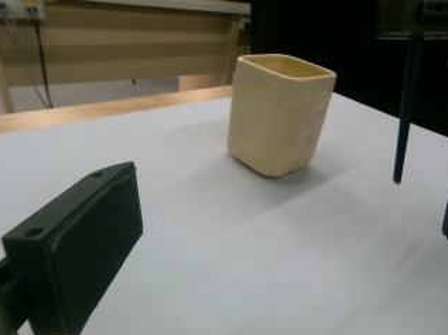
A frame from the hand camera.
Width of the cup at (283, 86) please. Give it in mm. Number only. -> 98
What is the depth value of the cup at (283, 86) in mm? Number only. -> 277
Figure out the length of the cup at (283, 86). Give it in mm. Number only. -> 139
